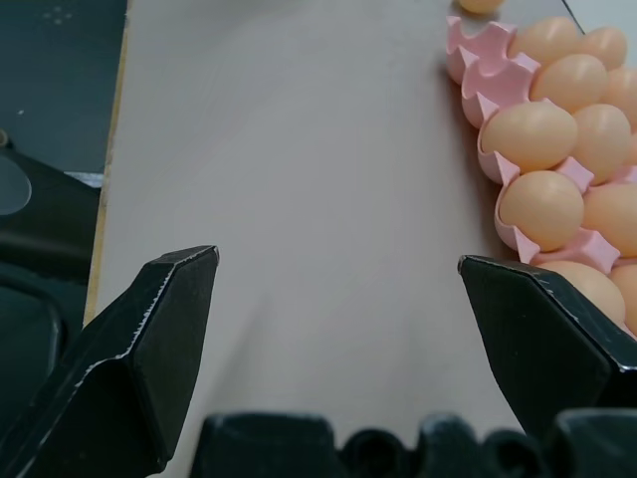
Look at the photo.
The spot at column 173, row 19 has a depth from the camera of 0.254 meters.
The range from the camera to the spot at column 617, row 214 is 0.204 meters.
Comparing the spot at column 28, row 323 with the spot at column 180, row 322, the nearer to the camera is the spot at column 180, row 322.
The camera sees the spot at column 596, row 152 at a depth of 0.221 meters.
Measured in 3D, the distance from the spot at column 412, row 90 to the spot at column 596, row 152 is 0.119 meters.
